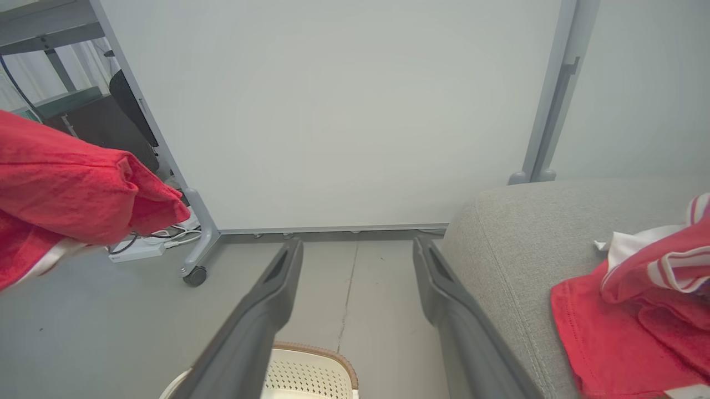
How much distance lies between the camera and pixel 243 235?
3.365ft

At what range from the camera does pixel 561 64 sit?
1.868 feet

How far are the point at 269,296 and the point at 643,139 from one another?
95.1cm

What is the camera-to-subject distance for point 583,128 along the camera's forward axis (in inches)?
25.19

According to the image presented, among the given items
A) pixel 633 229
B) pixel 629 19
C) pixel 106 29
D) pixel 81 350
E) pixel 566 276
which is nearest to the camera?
pixel 566 276

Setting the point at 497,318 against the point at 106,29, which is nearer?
the point at 497,318

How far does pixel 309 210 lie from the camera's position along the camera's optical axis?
850 mm

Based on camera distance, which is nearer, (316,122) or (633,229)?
(633,229)

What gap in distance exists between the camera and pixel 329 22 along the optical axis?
0.56m

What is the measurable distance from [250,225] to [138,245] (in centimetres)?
48.3

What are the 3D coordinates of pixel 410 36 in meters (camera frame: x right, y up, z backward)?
(0.115, 0.388, -0.561)

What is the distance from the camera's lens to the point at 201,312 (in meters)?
0.75

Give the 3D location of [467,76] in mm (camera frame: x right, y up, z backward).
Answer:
(249, 323, -597)

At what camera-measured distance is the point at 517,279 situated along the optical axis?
1.020 ft

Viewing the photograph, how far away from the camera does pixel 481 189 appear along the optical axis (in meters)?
0.76

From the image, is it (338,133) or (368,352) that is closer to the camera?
(368,352)

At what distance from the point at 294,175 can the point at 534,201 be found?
0.59 meters

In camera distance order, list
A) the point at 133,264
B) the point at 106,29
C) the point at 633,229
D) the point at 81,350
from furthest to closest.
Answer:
1. the point at 133,264
2. the point at 81,350
3. the point at 106,29
4. the point at 633,229

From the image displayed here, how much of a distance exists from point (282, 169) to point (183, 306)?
0.49 meters

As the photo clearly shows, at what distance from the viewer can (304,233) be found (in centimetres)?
99.8

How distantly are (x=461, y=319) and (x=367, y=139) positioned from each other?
2.207 feet

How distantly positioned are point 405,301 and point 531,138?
51.8 cm

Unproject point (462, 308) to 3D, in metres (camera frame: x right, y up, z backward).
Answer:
(0.029, -0.023, -0.073)
